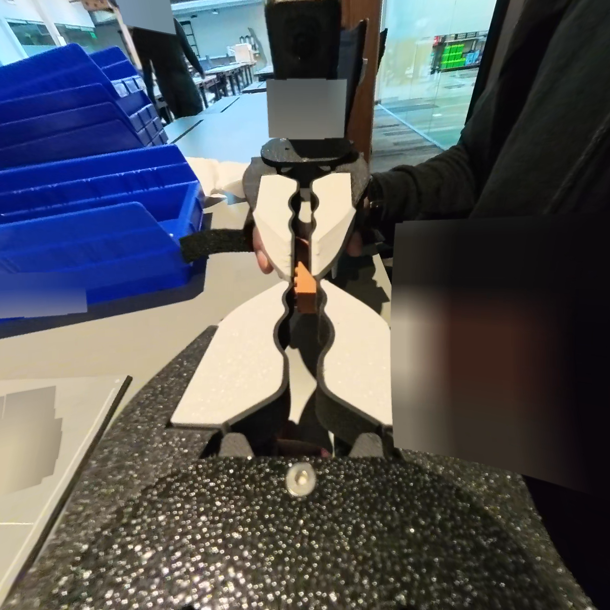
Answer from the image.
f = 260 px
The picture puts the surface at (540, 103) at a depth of 17cm.
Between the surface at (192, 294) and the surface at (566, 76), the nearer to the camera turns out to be the surface at (566, 76).
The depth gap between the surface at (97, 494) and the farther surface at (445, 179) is 26cm.
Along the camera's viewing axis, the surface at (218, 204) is 45cm out.
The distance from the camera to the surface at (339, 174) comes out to 18cm.
